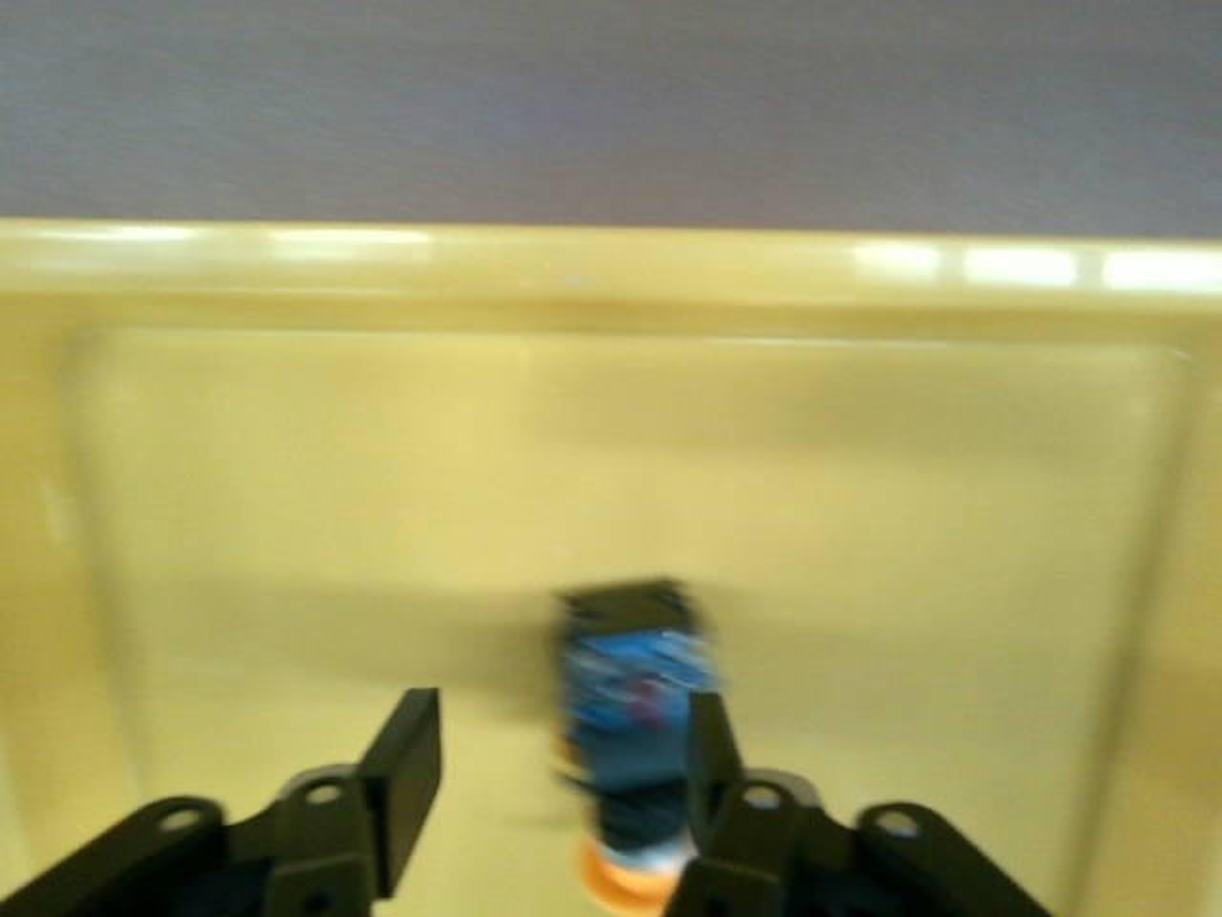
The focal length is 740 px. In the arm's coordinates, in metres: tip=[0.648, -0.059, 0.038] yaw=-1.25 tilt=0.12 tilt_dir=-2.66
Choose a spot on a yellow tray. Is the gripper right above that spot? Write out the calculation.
Yellow tray: pixel (312, 459)
Going straight down, the gripper lands at: (569, 700)
Offset right in the picture ≈ -0.064 m
Offset up in the picture ≈ 0.054 m
Picture right, in the arm's axes = (cos(yaw), sin(yaw)) = (cos(-1.25), sin(-1.25)) = (0.315, -0.949)
Picture up, in the arm's axes = (-sin(yaw), cos(yaw)) = (0.949, 0.315)
Move = offset right * picture right + offset up * picture up = -0.064 * (0.315, -0.949) + 0.054 * (0.949, 0.315) = (0.031, 0.078) m
Target = tip + move = (0.648, -0.059) + (0.031, 0.078) = (0.679, 0.019) m
Distance to move = sqrt(0.031^2 + 0.078^2) = 0.084 m
Lined up (within 0.02 m)? 0.084 >= 0.02, so no
